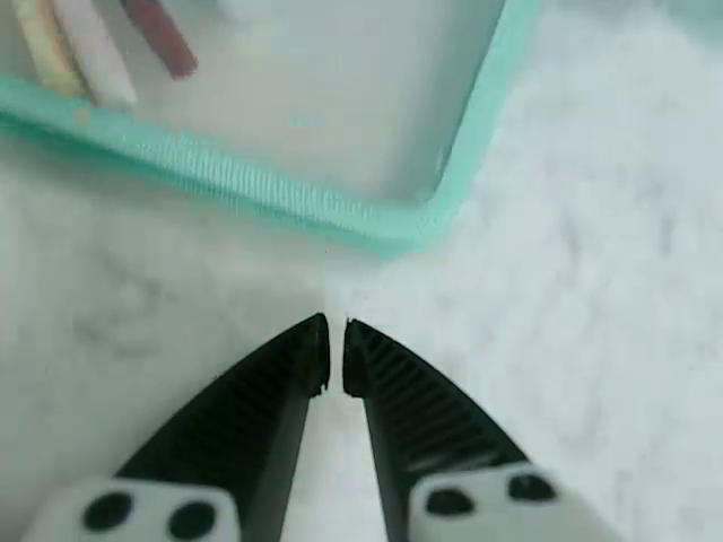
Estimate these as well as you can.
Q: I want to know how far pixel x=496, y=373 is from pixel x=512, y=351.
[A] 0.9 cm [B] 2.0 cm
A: [A]
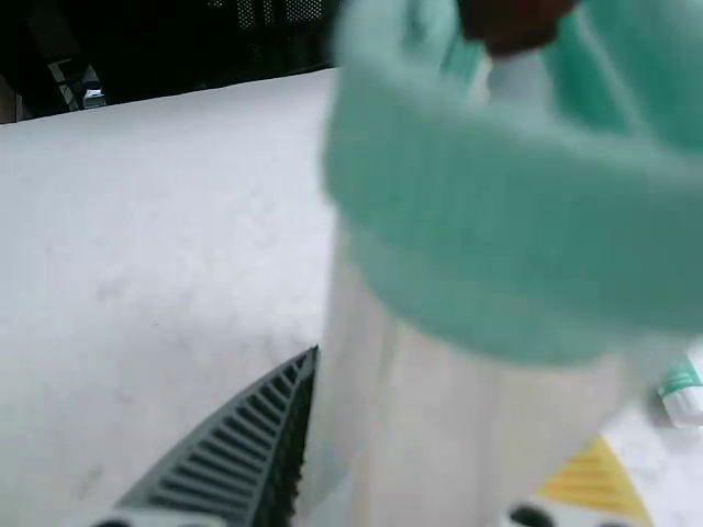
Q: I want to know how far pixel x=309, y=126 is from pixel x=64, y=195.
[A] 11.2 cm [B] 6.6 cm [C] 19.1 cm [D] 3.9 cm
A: [C]
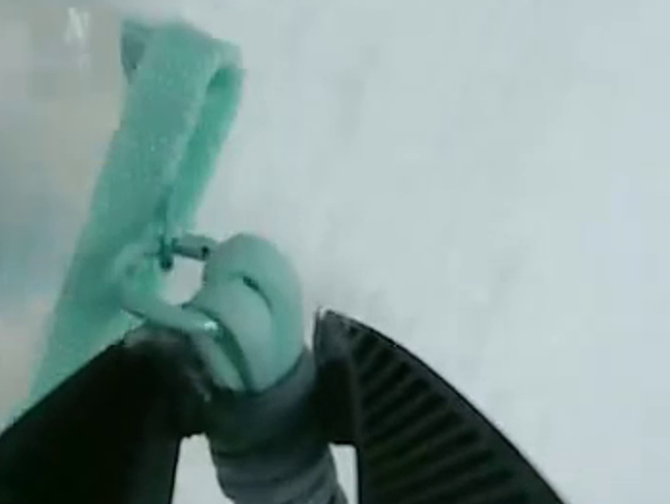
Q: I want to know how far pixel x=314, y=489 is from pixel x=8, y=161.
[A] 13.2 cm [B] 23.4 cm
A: [A]
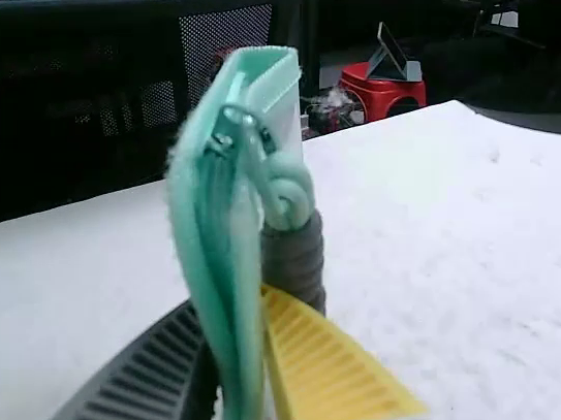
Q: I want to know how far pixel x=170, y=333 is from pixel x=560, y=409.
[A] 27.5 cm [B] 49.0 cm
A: [A]
